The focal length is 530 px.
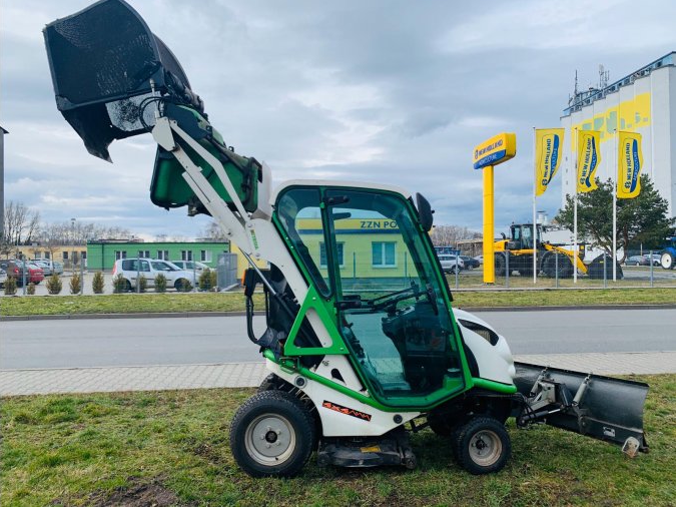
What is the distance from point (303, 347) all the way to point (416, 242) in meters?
1.11

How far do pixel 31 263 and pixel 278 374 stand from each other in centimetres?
3311

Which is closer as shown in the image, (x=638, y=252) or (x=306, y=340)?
(x=306, y=340)

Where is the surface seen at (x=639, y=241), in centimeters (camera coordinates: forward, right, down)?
(3909, 2241, -85)

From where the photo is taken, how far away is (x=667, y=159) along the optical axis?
50180 mm

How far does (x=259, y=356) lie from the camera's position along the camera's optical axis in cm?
864

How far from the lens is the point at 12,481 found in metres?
3.72

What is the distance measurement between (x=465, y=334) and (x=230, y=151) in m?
2.22

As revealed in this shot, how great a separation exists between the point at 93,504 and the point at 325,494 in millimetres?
1504

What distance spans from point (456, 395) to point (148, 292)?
2060 cm

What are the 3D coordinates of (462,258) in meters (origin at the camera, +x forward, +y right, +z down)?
(47.00, 11.10, 0.41)

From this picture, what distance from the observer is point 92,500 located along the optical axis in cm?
345

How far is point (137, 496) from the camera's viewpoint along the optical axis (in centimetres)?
351

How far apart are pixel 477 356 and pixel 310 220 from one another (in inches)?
62.8

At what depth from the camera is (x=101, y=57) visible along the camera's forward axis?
374 centimetres

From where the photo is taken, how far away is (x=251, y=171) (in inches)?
152

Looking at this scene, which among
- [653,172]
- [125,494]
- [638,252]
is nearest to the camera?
[125,494]

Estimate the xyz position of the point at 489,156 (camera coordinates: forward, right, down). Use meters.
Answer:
(23.75, 6.83, -4.36)

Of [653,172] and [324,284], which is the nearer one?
[324,284]

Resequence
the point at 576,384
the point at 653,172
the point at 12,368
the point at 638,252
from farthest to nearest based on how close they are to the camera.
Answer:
the point at 653,172, the point at 638,252, the point at 12,368, the point at 576,384

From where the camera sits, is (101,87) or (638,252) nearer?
(101,87)

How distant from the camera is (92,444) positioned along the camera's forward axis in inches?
174

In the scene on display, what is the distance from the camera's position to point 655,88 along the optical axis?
2023 inches
